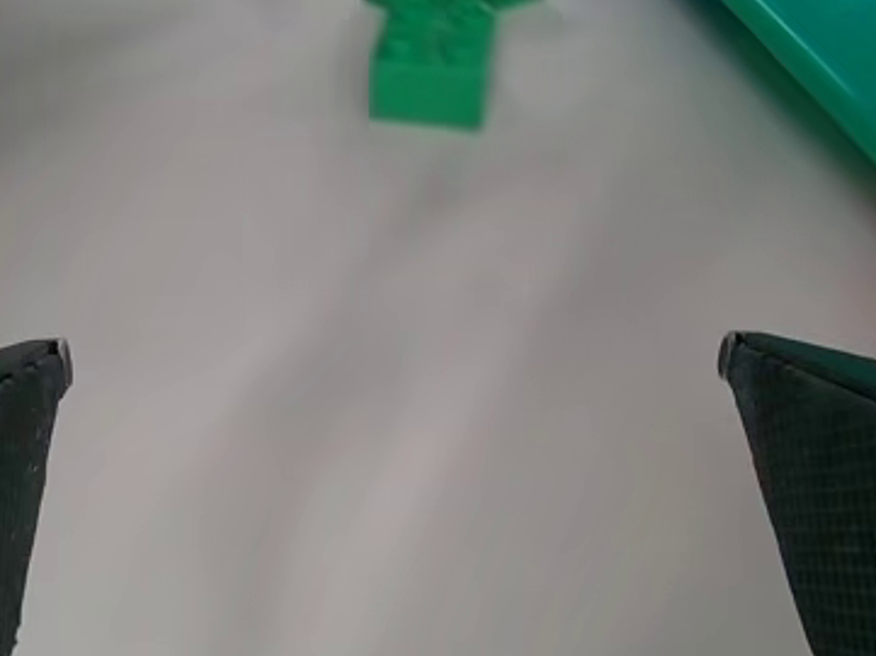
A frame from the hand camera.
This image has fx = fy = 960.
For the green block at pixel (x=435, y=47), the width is 1.2in.
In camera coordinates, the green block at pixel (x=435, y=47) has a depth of 10.0in.
